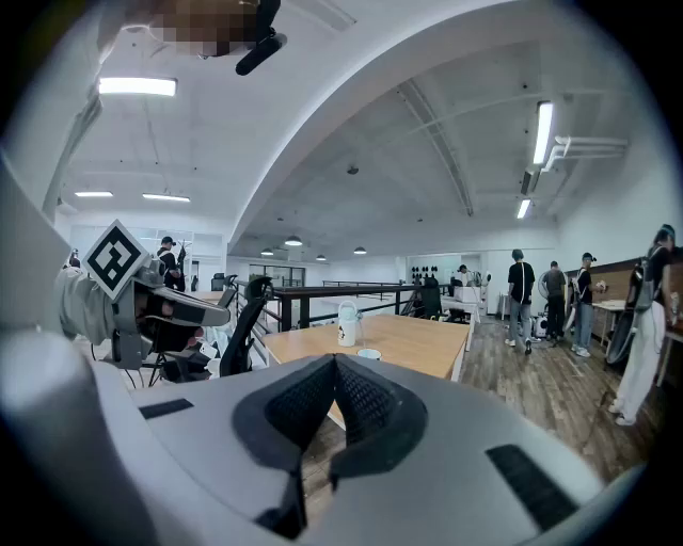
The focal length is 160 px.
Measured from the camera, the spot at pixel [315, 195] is 4.16 m away.
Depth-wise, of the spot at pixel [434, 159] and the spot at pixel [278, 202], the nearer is the spot at pixel [434, 159].
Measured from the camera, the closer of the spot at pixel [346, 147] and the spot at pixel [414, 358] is the spot at pixel [414, 358].
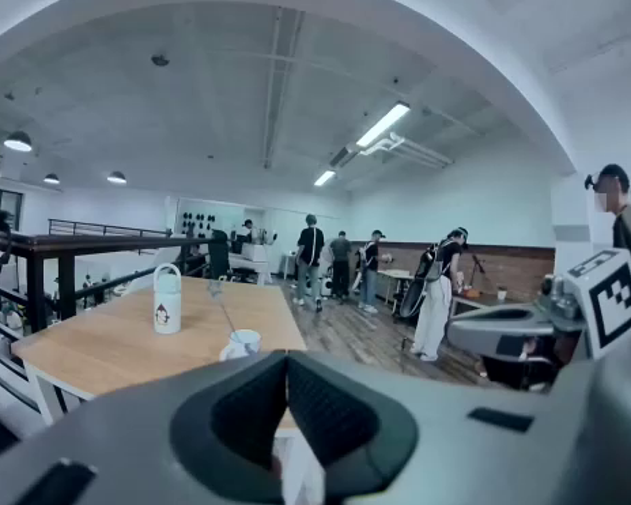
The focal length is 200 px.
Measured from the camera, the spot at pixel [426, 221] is 3.64 m away.
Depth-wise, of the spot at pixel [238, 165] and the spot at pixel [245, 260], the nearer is the spot at pixel [245, 260].
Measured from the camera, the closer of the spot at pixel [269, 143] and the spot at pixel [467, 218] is the spot at pixel [467, 218].
